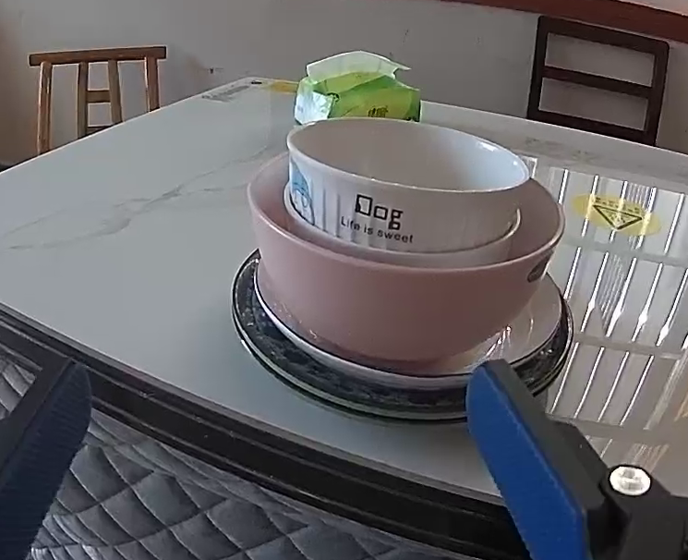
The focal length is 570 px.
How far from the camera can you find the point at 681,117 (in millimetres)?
1198

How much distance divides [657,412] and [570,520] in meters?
0.26

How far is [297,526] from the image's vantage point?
0.40 metres

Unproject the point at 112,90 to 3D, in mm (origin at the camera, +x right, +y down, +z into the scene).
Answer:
(-658, -534, 1453)

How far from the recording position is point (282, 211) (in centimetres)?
25.0

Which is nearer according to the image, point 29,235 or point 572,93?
point 29,235

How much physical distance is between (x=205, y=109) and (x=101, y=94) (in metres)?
0.90

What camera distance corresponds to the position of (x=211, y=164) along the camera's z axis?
0.56 metres

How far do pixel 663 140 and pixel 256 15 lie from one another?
113.4 cm

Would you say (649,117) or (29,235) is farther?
(649,117)

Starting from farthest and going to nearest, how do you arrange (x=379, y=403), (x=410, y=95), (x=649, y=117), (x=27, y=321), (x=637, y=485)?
(x=649, y=117), (x=410, y=95), (x=27, y=321), (x=379, y=403), (x=637, y=485)

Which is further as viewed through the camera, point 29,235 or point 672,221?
point 672,221

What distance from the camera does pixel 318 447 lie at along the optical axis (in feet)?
0.87

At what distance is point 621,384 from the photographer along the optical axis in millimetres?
305

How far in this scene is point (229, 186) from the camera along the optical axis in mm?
519

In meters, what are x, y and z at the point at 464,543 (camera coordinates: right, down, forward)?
(0.064, 0.136, 0.265)

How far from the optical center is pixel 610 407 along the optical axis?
28.9cm

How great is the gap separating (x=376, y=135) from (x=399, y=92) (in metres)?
0.41

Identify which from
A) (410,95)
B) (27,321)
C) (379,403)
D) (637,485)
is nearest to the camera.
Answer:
(637,485)

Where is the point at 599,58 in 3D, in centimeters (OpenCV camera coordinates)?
(63.7, -50.9, 120.2)

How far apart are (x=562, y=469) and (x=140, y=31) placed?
1.76m

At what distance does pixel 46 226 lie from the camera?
41.8cm
